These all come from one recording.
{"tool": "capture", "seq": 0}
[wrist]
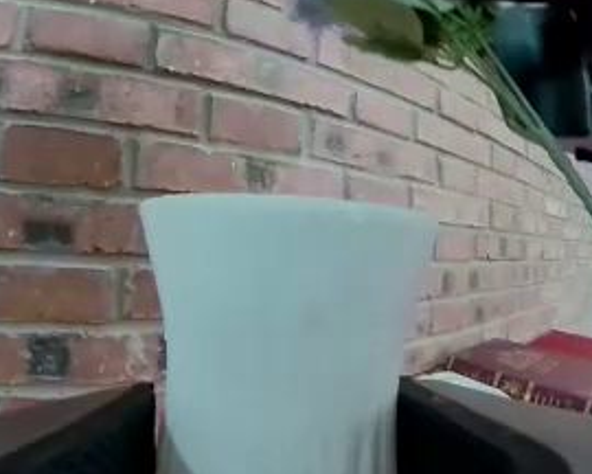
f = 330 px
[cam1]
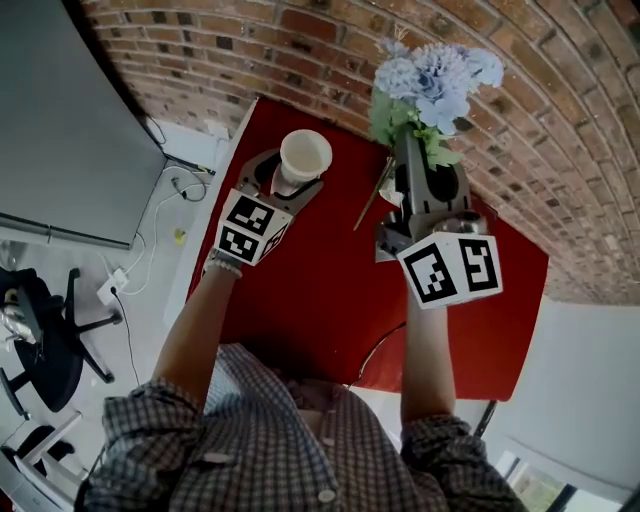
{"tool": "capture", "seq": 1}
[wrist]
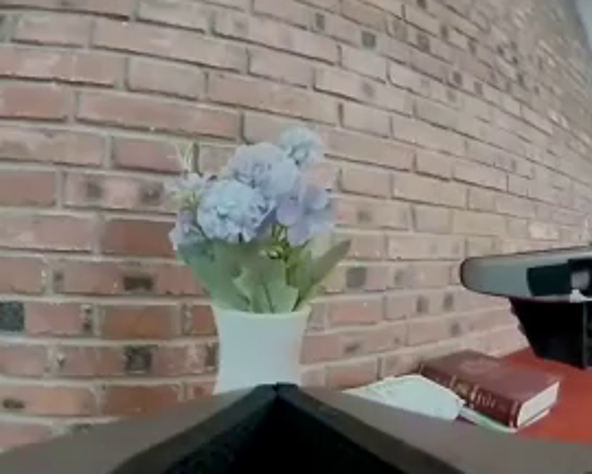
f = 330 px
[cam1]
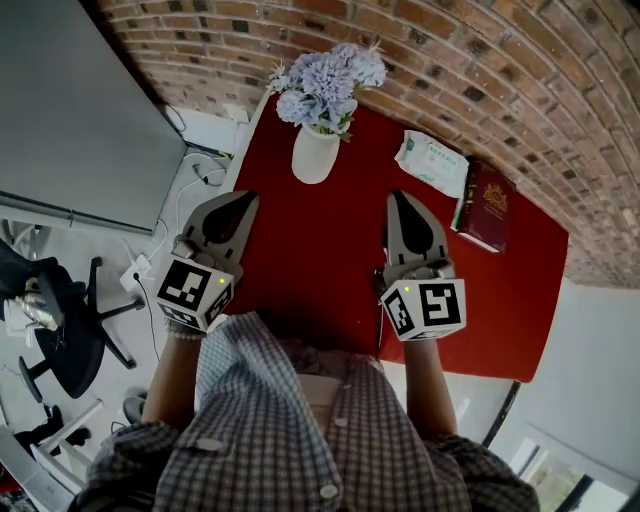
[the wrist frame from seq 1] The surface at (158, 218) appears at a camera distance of 43.4 cm.
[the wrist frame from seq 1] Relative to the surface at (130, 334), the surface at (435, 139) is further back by 26.3 cm.
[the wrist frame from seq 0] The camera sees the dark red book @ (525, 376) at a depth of 38.3 cm.
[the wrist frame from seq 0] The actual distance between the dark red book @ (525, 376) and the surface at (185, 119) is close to 51.4 cm.
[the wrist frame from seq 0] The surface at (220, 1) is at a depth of 30.2 cm.
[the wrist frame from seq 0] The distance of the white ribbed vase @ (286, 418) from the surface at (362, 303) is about 2.6 cm.
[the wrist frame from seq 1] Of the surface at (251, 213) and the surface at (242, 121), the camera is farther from the surface at (242, 121).
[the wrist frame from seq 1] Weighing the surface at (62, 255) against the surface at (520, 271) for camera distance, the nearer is the surface at (520, 271).
